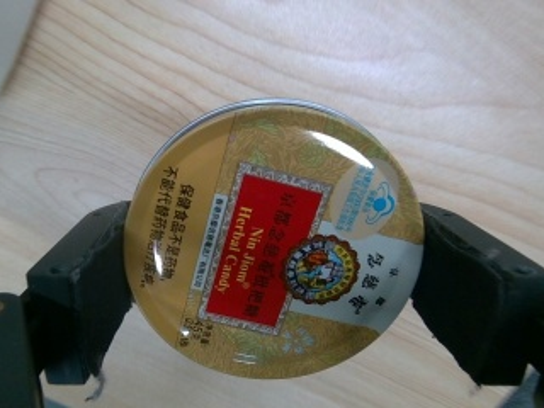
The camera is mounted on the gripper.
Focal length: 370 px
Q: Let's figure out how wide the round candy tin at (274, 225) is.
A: 0.069 m.
